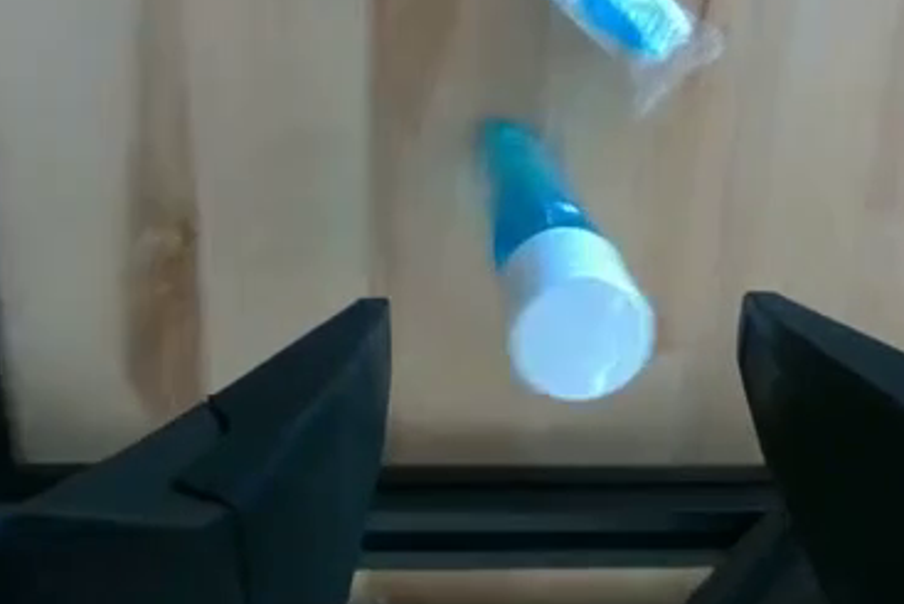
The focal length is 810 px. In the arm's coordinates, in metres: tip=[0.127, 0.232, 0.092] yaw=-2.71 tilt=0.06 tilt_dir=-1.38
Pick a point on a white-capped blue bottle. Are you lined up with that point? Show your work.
White-capped blue bottle: pixel (577, 309)
Where the gripper would land: (574, 290)
Gap right in the image ~ 0.001 m
Gap up in the image ~ -0.003 m
Image right, in the arm's axes = (cos(yaw), sin(yaw)) = (cos(-2.71), sin(-2.71)) = (-0.908, -0.418)
Image up, in the arm's axes = (-sin(yaw), cos(yaw)) = (0.418, -0.908)
Move = gap right * image right + gap up * image up = 0.001 * (-0.908, -0.418) + (-0.003) * (0.418, -0.908) = (-0.002, 0.002) m
New position = tip + move = (0.127, 0.232) + (-0.002, 0.002) = (0.125, 0.234) m
Distance to move = sqrt((-0.002)**2 + 0.002**2) = 0.003 m
Lined up (within 0.02 m)? 0.003 < 0.02, so yes
